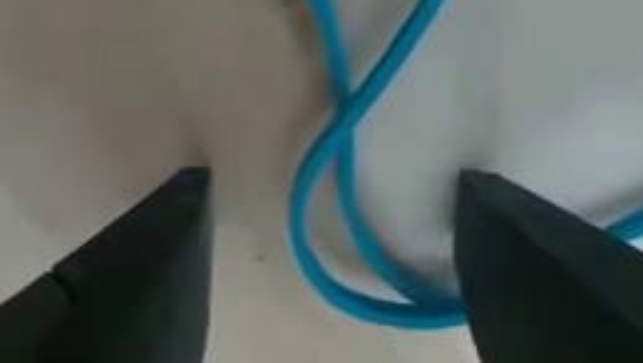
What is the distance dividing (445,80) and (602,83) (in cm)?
1.9

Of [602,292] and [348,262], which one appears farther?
[348,262]

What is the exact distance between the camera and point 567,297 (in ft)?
0.262

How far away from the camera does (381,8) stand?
0.307 feet

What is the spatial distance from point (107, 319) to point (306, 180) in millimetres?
43

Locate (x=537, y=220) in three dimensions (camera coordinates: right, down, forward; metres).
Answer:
(0.024, 0.004, 0.091)

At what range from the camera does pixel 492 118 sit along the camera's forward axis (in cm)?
10.2

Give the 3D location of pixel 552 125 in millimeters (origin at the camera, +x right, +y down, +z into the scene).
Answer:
(29, -7, 103)

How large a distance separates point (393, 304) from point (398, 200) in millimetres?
18

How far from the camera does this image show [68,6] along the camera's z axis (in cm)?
9.3

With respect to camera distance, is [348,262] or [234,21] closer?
[234,21]

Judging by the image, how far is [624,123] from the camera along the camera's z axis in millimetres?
103

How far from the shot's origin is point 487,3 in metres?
0.094

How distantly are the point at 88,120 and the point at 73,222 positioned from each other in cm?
1.7

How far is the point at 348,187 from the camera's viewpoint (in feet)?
0.349

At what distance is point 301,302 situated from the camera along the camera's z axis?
11.9 centimetres

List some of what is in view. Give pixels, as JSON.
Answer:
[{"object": "twisted blue band", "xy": [341, 3]}]

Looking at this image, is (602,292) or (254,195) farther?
(254,195)
